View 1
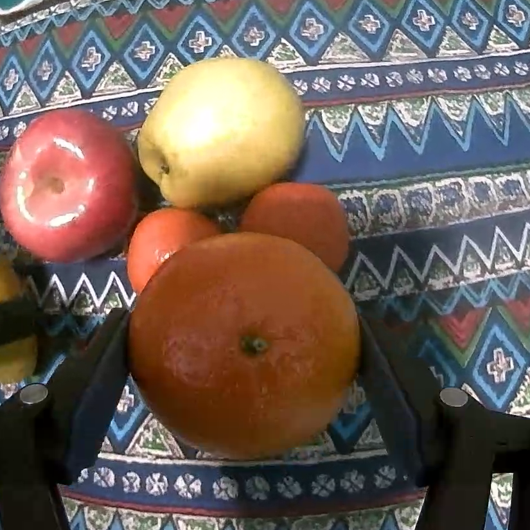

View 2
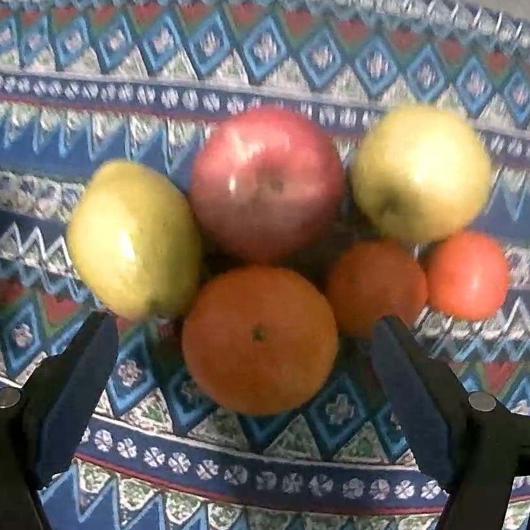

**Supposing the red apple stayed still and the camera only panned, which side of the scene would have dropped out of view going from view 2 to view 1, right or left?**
left

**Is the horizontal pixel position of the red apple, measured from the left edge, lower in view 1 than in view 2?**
yes

